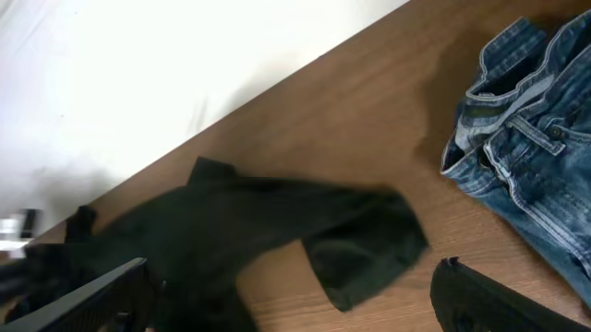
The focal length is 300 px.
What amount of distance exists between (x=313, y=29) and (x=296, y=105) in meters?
0.134

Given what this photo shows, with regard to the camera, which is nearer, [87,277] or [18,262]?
[18,262]

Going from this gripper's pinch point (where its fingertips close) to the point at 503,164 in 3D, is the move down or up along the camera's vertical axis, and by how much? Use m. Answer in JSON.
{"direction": "up", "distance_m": 0.035}

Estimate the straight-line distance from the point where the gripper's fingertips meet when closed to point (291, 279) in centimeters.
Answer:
40.4

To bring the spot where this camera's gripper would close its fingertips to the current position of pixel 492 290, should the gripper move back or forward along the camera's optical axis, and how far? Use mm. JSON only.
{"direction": "back", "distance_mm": 25}

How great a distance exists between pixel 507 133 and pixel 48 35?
59.9 centimetres

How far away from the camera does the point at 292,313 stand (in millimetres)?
455

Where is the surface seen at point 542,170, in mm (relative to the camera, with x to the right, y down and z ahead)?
(259, 5, 307)

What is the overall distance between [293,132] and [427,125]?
0.226 m

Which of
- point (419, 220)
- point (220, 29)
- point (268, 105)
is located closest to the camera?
point (419, 220)

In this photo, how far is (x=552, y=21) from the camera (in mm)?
379

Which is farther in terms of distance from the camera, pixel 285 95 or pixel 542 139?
pixel 285 95

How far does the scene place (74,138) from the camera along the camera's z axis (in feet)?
1.999

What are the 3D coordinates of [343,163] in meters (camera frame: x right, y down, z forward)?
(0.082, -0.002, 0.479)

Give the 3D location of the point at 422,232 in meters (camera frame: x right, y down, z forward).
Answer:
(0.170, 0.089, 0.392)

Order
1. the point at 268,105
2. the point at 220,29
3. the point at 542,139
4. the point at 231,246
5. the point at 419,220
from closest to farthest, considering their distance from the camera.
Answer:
1. the point at 542,139
2. the point at 419,220
3. the point at 220,29
4. the point at 231,246
5. the point at 268,105

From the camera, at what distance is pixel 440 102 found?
0.426 meters

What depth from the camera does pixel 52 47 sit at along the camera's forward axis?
0.428 metres

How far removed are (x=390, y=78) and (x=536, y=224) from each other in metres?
0.282

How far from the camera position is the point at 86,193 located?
81.2 centimetres

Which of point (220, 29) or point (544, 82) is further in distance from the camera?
point (220, 29)

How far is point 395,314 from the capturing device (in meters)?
0.382

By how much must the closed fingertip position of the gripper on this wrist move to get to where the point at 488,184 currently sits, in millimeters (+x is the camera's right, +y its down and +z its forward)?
(209, -14, 221)

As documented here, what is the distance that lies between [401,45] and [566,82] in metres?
0.227

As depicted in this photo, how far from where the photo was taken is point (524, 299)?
66mm

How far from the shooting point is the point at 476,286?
7.4 cm

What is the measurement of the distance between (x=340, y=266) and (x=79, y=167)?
2.124ft
